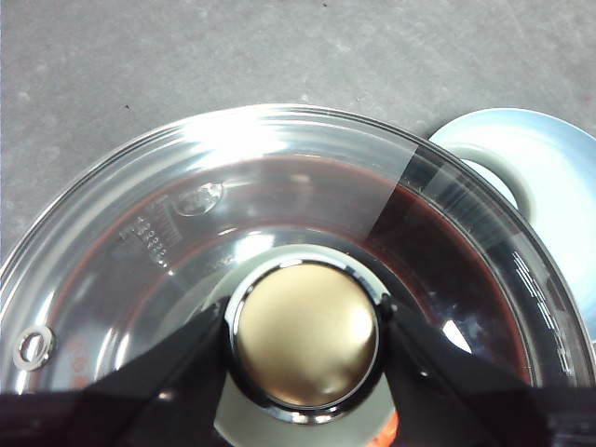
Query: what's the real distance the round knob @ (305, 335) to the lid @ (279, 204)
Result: approximately 13 centimeters
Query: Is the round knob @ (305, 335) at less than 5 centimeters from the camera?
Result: no
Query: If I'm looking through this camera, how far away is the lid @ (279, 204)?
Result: approximately 23 centimeters
